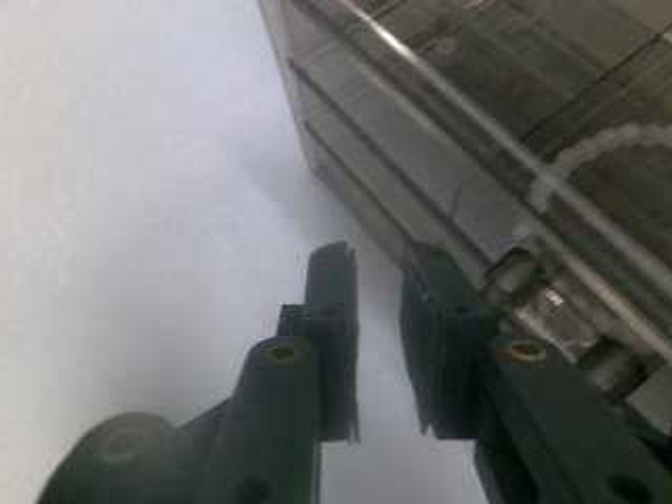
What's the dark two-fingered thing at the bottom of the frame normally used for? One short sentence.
It's used for gripping and picking up objects.
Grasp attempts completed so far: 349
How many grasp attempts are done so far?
349 grasp attempts
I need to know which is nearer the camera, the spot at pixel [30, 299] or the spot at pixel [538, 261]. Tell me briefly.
The nearer one is the spot at pixel [538, 261].
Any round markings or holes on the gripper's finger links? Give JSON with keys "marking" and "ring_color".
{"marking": "round holes with metallic rings", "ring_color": "brass"}
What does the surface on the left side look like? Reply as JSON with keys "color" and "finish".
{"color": "white", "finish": "plain and smooth"}
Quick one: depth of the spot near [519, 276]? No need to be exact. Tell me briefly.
It's 8 cm away.
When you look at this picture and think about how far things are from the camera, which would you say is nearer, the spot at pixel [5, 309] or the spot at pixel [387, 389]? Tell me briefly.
The spot at pixel [387, 389] is closer to the camera.
